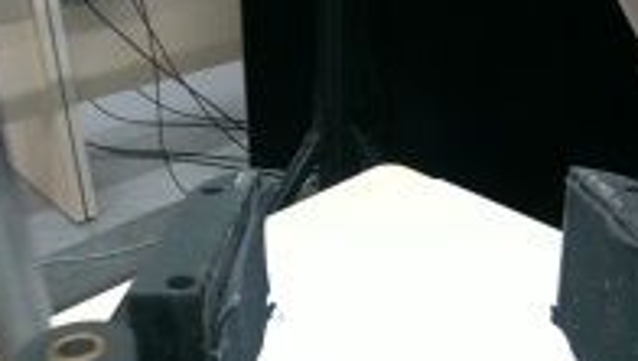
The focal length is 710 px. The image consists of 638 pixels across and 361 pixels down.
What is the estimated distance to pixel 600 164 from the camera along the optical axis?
125.2 centimetres

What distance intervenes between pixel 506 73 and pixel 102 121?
1.439 meters

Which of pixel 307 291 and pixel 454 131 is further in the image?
pixel 454 131

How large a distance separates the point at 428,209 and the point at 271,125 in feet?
3.484

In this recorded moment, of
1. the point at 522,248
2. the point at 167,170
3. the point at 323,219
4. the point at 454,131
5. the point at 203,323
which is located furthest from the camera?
the point at 167,170

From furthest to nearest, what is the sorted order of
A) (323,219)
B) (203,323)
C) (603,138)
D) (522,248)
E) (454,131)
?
(454,131)
(603,138)
(323,219)
(522,248)
(203,323)

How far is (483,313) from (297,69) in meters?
1.149

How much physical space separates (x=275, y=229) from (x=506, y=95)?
2.816 feet

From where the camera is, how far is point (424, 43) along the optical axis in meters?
1.478

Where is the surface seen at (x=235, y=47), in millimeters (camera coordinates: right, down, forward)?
(-218, -355, 1886)

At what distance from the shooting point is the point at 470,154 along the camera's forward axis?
1.488m

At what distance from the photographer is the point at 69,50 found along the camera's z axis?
165.2cm

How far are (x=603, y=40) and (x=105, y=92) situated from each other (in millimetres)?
1160

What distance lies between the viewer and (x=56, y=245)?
1.754 metres

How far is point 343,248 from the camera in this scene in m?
0.589

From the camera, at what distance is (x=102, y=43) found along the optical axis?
66.47 inches

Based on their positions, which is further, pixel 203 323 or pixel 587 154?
pixel 587 154

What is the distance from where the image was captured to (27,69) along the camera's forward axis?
63.84 inches

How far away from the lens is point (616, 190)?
9.3 cm

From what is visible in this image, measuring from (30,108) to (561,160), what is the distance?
1.185m

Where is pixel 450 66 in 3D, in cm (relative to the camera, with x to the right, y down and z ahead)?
(27.5, -23.6, 144.8)

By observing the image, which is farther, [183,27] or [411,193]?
[183,27]

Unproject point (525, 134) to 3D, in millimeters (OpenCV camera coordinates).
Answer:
(406, -89, 1362)
